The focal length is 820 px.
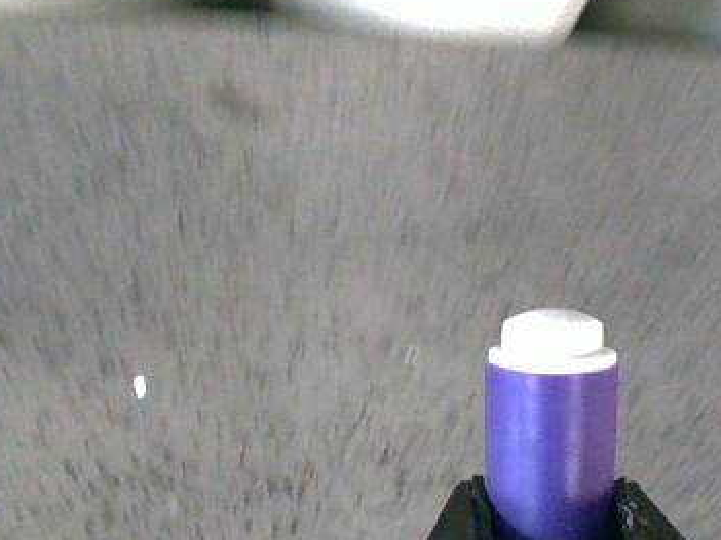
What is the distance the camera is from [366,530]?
0.199m

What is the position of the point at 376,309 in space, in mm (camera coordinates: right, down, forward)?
(5, 10, 217)

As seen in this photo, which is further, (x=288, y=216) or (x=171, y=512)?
(x=288, y=216)

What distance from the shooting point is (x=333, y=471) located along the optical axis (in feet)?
0.665

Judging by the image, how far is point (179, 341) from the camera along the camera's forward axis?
20.9cm

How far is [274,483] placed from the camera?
7.89 inches

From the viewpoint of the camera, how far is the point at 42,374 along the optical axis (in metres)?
0.203

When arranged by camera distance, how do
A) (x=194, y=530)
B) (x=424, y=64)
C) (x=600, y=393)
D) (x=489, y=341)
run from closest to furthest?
(x=600, y=393)
(x=194, y=530)
(x=489, y=341)
(x=424, y=64)

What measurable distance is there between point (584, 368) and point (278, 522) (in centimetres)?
13.1

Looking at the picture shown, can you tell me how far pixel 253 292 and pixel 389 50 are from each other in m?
0.081

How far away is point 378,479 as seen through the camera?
0.666 feet

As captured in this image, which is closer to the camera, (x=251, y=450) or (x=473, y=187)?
(x=251, y=450)

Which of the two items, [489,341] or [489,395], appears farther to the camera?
[489,341]

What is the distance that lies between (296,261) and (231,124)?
42 millimetres

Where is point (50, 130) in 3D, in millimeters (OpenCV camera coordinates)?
(-78, -35, 223)

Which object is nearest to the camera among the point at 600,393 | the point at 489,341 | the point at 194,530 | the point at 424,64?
the point at 600,393

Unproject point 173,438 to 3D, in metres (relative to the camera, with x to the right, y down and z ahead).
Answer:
(-0.045, 0.041, 0.201)

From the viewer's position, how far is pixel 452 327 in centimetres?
21.7

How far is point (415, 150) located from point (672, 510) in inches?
4.78

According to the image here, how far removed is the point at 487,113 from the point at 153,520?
0.464ft

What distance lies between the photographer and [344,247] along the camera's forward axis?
0.725 feet

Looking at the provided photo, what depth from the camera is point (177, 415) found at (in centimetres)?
20.3

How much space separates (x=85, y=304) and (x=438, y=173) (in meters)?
0.098
